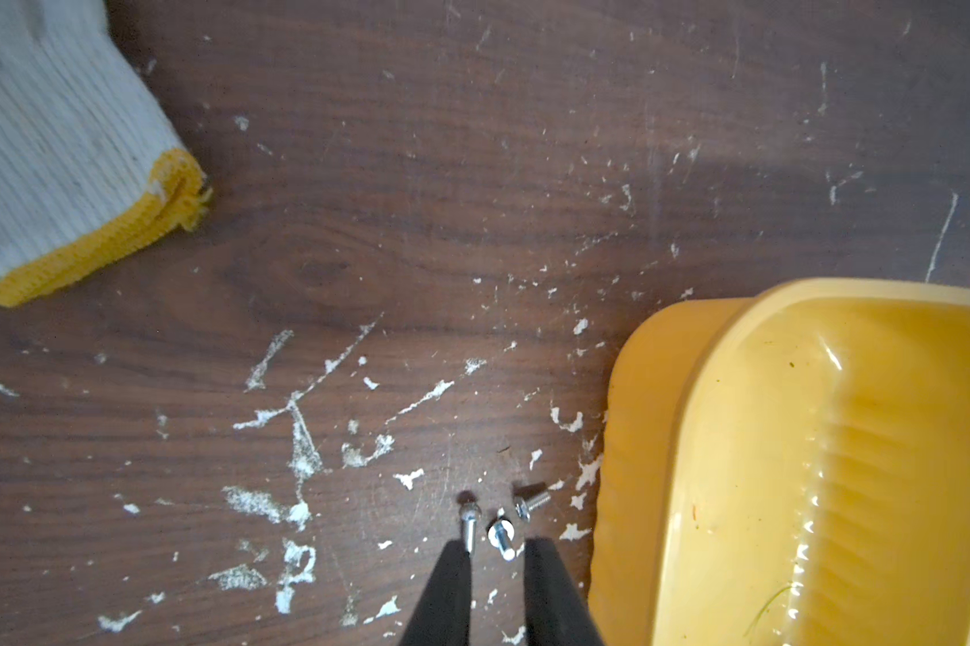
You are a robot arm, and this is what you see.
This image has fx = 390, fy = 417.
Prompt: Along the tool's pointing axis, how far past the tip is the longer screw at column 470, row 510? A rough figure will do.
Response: The longer screw at column 470, row 510 lies ahead of the gripper tips, along the gripper axis, by 6 centimeters.

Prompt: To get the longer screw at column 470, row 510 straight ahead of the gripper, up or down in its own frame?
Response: For pointing at the longer screw at column 470, row 510, the required vertical shift in the end effector's frame is down.

